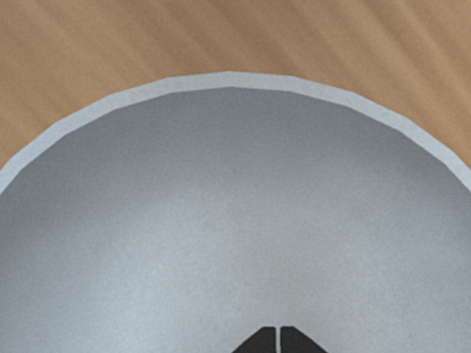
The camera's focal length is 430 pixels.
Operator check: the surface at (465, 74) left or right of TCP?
Right
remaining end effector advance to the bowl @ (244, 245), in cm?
About 1.0 cm
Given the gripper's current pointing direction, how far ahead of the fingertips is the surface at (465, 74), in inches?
About 0.5 in
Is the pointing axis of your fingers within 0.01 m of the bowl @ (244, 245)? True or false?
False
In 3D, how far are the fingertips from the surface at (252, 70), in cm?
About 7.4 cm
